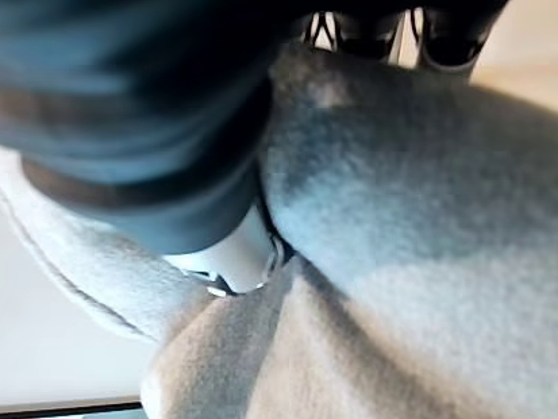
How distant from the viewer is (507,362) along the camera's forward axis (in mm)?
87

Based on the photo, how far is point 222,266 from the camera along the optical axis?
3.94 inches

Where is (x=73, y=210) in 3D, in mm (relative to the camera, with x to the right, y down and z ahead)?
(-37, 0, 77)

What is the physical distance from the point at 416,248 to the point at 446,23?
0.047 m

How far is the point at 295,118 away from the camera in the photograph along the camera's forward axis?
93 mm

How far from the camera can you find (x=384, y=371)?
3.79 inches

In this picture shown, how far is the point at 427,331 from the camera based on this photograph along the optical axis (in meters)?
0.091

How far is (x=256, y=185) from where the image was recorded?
9.5cm

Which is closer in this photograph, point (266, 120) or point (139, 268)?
point (266, 120)

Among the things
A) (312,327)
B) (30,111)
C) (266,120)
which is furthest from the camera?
(312,327)

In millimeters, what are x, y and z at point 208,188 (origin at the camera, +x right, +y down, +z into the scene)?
(-12, -4, 75)

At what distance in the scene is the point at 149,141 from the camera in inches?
2.45

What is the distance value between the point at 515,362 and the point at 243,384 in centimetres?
6.6

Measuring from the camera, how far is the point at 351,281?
9.9cm

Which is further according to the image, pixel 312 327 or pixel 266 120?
pixel 312 327

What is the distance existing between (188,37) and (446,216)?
62mm

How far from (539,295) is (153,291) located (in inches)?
3.52

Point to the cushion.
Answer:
(465, 339)
